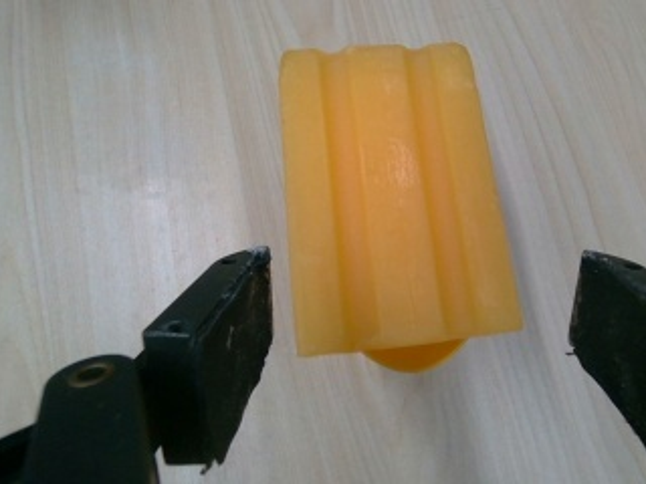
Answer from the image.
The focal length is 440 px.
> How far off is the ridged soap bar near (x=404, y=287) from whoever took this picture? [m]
Maybe 0.14 m.
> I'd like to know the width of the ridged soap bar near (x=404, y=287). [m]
Probably around 0.07 m.
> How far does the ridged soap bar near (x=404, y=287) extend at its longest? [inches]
Maybe 5 in.
